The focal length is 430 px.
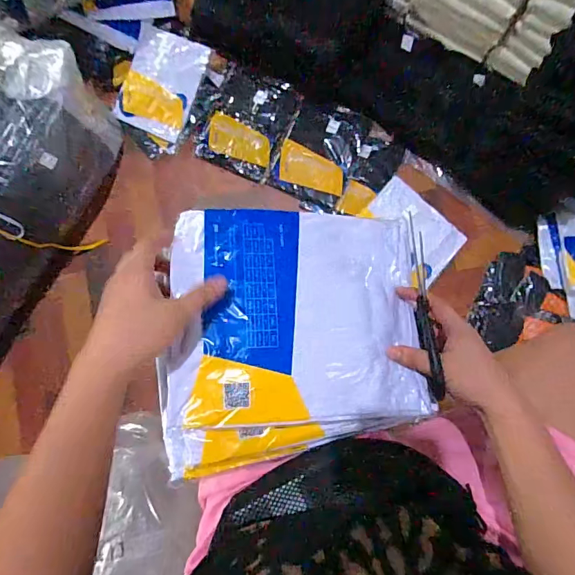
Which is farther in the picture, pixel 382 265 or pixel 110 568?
pixel 110 568

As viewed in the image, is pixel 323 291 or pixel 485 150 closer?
pixel 323 291

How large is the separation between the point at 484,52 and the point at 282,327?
975mm

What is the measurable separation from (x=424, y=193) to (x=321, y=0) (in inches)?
21.48

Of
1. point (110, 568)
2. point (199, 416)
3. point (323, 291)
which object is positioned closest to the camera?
point (199, 416)

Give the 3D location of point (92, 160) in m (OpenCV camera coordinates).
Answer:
(-0.464, -0.303, 1.022)

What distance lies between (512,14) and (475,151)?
30.2 centimetres

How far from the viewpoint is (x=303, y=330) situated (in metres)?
0.423

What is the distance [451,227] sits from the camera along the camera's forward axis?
3.569 ft

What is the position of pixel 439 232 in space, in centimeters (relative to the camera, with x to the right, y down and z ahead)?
(38.2, -13.8, 107.8)

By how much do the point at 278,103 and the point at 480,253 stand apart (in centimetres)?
65.3

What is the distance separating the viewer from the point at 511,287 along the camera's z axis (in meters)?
1.037

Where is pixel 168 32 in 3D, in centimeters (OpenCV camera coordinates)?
(-31.1, -67.0, 112.3)

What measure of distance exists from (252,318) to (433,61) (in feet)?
3.318

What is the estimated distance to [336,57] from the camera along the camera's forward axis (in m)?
1.096

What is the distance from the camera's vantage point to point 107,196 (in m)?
1.107

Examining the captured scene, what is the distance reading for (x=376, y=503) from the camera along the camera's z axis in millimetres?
374

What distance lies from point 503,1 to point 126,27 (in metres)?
0.891

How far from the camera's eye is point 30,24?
3.427ft

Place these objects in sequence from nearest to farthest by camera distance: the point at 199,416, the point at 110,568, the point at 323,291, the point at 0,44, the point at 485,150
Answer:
the point at 199,416
the point at 323,291
the point at 110,568
the point at 0,44
the point at 485,150

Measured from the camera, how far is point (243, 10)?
1.092 metres

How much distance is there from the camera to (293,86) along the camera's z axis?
113.5cm

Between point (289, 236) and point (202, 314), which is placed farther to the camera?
point (289, 236)
